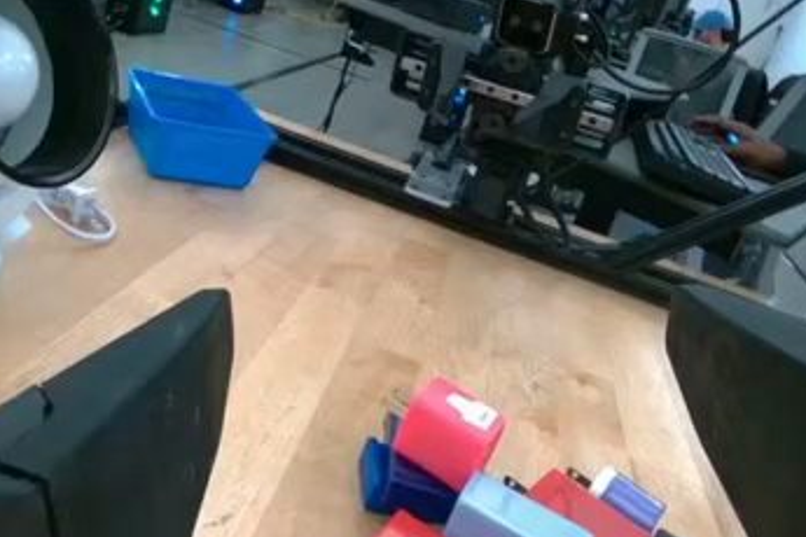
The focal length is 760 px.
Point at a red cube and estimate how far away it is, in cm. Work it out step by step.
Position in the image: (452, 428)
Edges: (409, 410), (489, 459)
Span in the image = √((489 − 409)² + (459 − 410)²) = 94 px
True span ≈ 4.0 cm
Distance from the camera = focal length × true span ÷ span in the image = 760 × 4.0 ÷ 94 = 32.3 cm
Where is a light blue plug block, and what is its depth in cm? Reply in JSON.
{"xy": [503, 526], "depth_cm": 30.4}
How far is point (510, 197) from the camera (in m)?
0.756
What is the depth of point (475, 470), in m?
0.325
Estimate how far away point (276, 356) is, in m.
0.446
